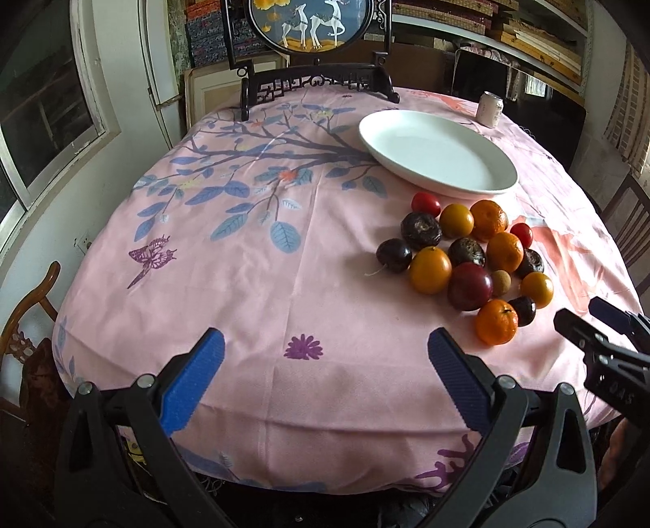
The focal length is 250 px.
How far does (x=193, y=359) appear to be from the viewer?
0.264ft

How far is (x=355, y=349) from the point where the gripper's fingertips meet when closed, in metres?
0.054

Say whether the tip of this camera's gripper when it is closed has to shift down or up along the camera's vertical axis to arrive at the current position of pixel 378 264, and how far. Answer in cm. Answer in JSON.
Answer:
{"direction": "up", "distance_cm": 2.9}

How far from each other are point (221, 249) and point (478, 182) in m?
0.340

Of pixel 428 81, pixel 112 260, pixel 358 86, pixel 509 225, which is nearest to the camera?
pixel 112 260

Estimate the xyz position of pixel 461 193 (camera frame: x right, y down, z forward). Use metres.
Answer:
(0.153, -0.072, 0.244)

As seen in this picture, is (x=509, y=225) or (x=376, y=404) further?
(x=509, y=225)

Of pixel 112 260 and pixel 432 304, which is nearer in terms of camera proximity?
pixel 432 304

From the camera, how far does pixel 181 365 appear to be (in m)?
0.075

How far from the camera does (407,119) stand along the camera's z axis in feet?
1.268

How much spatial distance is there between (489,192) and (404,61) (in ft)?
3.775

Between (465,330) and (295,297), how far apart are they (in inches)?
5.61

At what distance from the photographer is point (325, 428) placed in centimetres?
12.6

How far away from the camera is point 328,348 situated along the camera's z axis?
0.560ft

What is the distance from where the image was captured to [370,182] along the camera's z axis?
29.5 cm

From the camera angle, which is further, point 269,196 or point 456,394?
point 269,196

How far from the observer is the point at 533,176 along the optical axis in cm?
33.1

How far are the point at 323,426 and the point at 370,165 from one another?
30.3cm

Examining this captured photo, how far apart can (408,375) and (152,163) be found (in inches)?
60.98

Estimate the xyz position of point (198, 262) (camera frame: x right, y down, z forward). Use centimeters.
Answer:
(-12.3, 0.5, 22.0)

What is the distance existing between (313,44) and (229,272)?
55.6cm

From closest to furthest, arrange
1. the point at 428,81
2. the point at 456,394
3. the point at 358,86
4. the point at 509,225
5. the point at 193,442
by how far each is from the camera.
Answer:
the point at 456,394 < the point at 193,442 < the point at 509,225 < the point at 358,86 < the point at 428,81

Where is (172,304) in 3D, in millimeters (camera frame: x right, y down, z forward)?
(-136, 42, 191)

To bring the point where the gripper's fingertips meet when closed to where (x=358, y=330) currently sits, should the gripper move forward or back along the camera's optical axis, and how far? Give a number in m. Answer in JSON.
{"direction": "forward", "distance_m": 0.049}

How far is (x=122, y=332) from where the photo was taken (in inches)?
6.56

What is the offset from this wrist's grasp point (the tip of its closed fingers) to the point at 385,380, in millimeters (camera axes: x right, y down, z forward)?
(39, 43, 11)

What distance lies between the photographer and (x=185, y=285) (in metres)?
0.204
